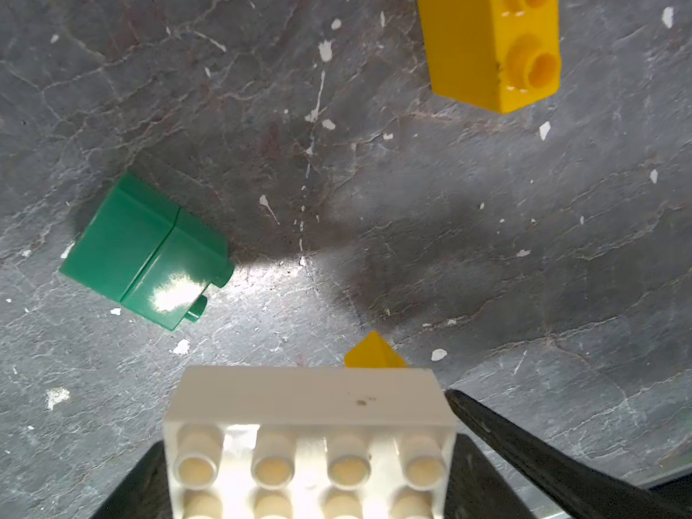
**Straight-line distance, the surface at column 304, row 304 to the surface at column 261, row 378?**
2.5 inches.

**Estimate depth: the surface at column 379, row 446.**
3.3 inches.

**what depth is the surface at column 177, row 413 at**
3.1 inches.

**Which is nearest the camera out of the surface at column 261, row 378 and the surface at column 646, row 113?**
The surface at column 261, row 378.

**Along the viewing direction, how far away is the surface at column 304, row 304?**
6.0 inches.

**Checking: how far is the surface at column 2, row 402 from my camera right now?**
5.4 inches.

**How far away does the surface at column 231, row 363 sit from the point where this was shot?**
6.2 inches.

